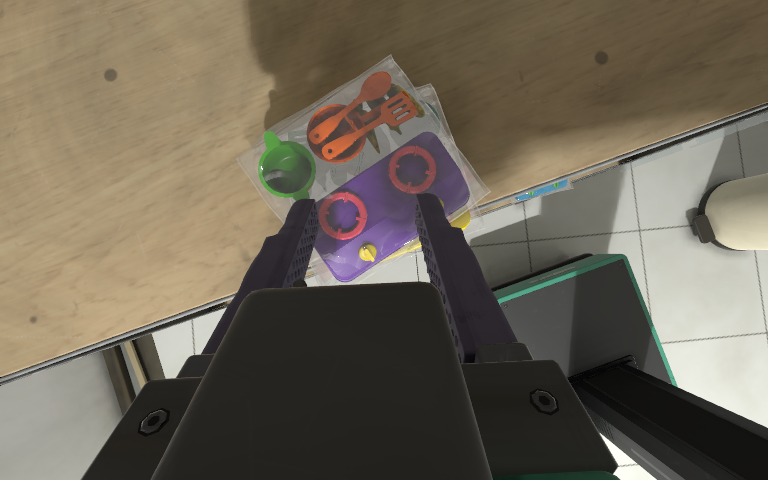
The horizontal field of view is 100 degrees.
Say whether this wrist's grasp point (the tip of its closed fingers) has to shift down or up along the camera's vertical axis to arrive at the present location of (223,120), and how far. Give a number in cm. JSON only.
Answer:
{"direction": "up", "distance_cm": 7.4}

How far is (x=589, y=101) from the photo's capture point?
0.791ft

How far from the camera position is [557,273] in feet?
3.03

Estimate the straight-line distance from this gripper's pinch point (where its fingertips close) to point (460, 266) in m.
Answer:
0.07

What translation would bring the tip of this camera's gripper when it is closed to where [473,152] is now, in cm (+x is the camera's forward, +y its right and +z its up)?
(7.1, 7.6, 5.0)

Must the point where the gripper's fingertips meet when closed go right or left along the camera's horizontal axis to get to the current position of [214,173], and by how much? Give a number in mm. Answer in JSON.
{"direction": "left", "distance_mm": 116}

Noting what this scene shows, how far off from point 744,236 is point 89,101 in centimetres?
157.9

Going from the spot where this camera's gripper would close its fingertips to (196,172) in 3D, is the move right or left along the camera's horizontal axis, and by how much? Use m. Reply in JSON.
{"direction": "left", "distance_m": 0.130}

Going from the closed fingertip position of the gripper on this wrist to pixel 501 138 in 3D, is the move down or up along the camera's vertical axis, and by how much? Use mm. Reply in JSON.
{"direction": "up", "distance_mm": 61}

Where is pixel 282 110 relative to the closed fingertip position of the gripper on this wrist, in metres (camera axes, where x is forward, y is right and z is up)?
(0.072, -0.067, 0.082)

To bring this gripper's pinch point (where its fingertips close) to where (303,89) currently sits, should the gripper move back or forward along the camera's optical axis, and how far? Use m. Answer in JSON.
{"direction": "forward", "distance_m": 0.073}

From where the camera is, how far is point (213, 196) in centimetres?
23.7

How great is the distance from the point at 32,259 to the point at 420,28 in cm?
33.3

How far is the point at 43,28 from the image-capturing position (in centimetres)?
24.2

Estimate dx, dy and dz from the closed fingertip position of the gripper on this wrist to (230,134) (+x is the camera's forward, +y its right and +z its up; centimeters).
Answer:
(7.1, -10.5, 6.3)

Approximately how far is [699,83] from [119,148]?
43.7 centimetres

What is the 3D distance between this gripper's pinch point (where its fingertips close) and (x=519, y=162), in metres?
0.14

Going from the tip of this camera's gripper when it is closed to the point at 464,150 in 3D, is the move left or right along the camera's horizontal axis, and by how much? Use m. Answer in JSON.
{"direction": "right", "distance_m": 0.069}

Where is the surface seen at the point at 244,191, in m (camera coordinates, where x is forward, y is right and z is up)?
(0.237, -0.103, 0.036)

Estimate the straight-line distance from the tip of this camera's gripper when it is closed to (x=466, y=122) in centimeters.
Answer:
12.5
